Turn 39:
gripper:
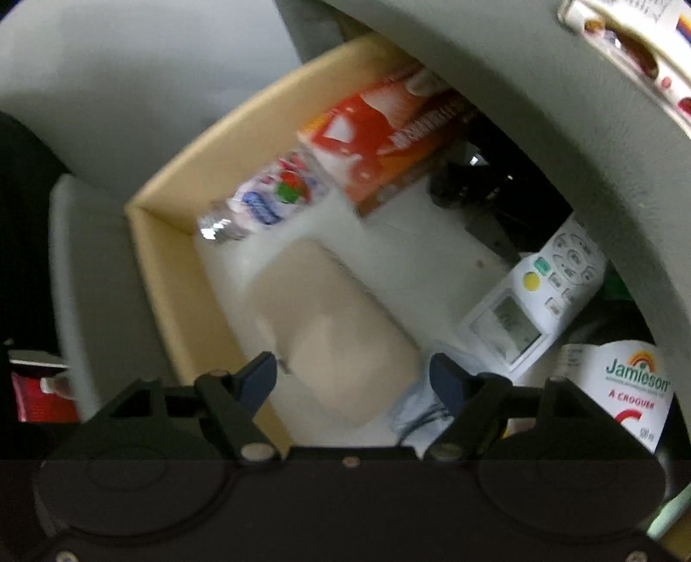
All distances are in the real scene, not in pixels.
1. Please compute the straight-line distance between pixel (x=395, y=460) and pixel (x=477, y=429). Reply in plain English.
A string stretched from pixel (x=395, y=460) to pixel (x=477, y=429) would measure 2.3 cm.
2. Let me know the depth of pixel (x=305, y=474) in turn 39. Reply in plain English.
Measured from the camera, pixel (x=305, y=474) in turn 39 is 4.9 cm away.
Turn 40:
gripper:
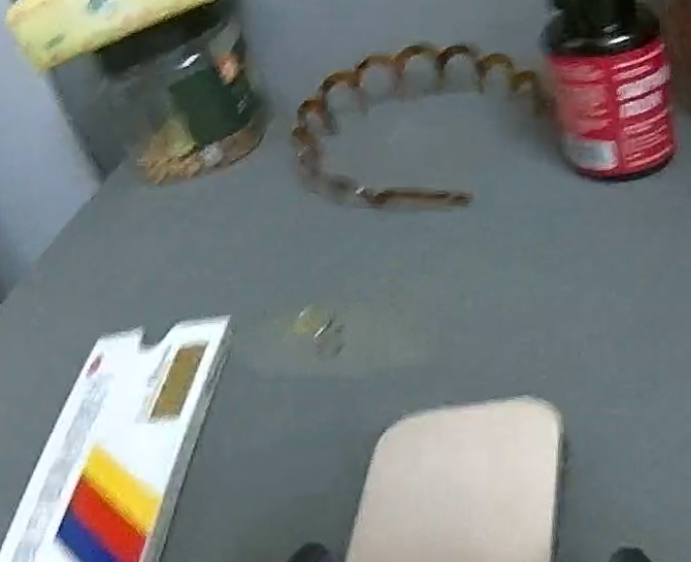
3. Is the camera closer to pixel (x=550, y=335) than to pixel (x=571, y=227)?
yes
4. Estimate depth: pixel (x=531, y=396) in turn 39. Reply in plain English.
From where the picture was taken, pixel (x=531, y=396) in turn 39 is about 7.7 cm away.
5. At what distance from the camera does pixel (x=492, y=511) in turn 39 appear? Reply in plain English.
Measured from the camera, pixel (x=492, y=511) in turn 39 is 3.8 cm away.
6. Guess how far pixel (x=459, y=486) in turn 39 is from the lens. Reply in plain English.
The depth of pixel (x=459, y=486) in turn 39 is 4.5 cm.
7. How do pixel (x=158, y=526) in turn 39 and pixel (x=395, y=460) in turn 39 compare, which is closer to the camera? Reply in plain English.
Between pixel (x=158, y=526) in turn 39 and pixel (x=395, y=460) in turn 39, the one that comes first in depth is pixel (x=158, y=526) in turn 39.
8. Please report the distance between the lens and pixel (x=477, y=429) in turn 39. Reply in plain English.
Pixel (x=477, y=429) in turn 39 is at a depth of 6.3 cm.
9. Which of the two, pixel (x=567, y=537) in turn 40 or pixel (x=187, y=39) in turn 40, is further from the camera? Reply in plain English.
Of pixel (x=567, y=537) in turn 40 and pixel (x=187, y=39) in turn 40, the camera is farther from pixel (x=187, y=39) in turn 40.
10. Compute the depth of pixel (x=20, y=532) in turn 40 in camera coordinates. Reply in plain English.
Pixel (x=20, y=532) in turn 40 has a depth from the camera of 28.4 cm.
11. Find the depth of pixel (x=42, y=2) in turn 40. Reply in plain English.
The distance from the camera to pixel (x=42, y=2) in turn 40 comes out to 40.4 cm.
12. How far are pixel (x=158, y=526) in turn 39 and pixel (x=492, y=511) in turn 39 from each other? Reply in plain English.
distance from pixel (x=158, y=526) in turn 39 to pixel (x=492, y=511) in turn 39 is roughly 5.3 cm
